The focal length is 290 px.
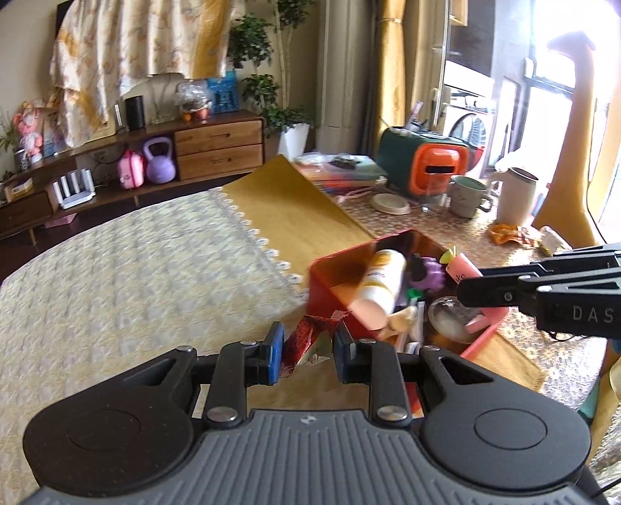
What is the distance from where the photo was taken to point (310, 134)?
180.7 centimetres

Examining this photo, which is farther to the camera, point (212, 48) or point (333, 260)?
point (212, 48)

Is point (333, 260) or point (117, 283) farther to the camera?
point (117, 283)

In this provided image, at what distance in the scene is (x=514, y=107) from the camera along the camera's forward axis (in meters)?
1.944

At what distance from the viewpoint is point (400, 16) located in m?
1.150

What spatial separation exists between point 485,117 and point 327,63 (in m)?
1.304

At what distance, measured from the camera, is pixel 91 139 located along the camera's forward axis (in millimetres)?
1293

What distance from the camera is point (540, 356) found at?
277 mm

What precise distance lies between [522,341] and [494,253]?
0.216m

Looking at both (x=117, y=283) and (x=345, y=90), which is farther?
(x=345, y=90)

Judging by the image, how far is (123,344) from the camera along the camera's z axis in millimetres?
282

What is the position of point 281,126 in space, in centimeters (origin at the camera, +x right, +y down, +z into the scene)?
(-15.2, -76.4, 155.8)

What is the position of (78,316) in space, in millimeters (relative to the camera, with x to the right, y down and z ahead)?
(-317, 81, 305)

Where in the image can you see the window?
[550, 113]

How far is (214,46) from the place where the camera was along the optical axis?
1.314 m

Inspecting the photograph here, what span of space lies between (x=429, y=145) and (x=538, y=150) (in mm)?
2620

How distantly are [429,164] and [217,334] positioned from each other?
534mm

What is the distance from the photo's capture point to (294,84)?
1607 millimetres
